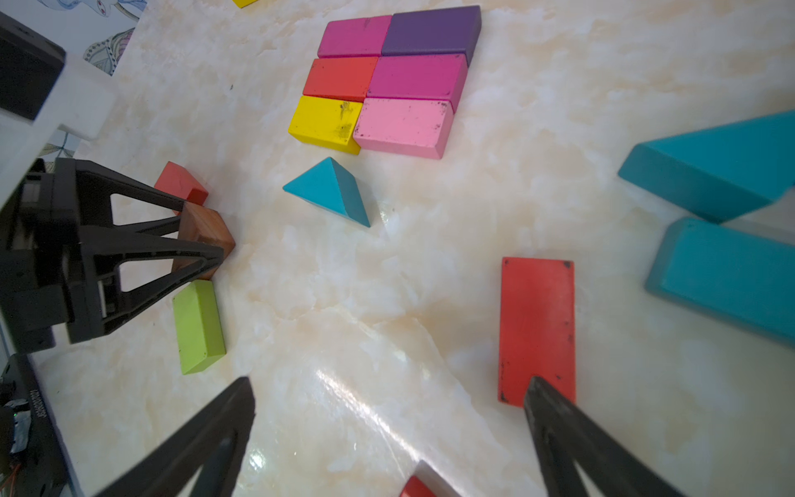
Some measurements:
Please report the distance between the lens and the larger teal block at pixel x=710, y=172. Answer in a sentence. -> From the lens, the larger teal block at pixel x=710, y=172 is about 99 mm away.
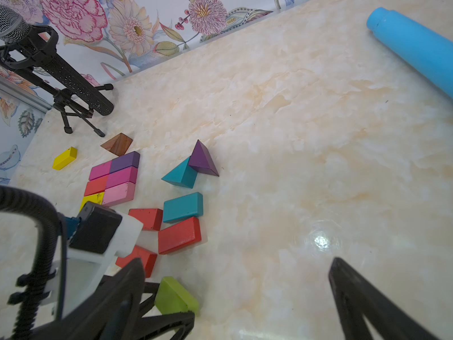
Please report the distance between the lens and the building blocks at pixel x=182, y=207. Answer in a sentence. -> From the lens, the building blocks at pixel x=182, y=207 is about 275 mm away.
